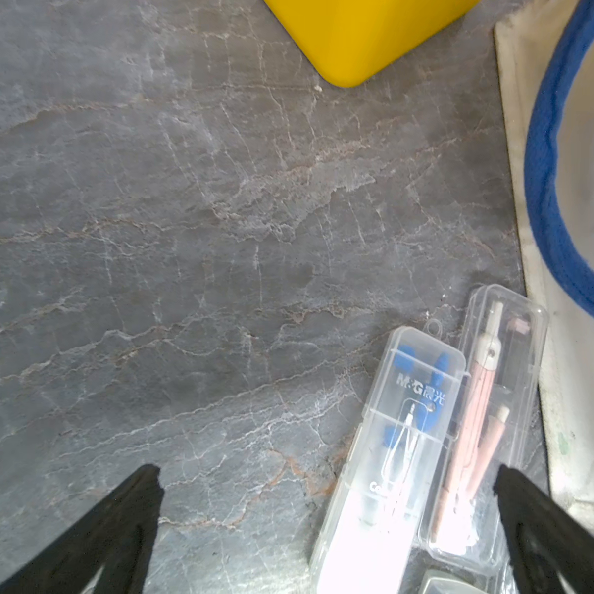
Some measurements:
The end effector points straight at the yellow box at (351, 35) after shifting one centimetre right and twelve centimetres up.
Counting only the direction the gripper points, the yellow box is ahead of the jaw tips by fourteen centimetres.
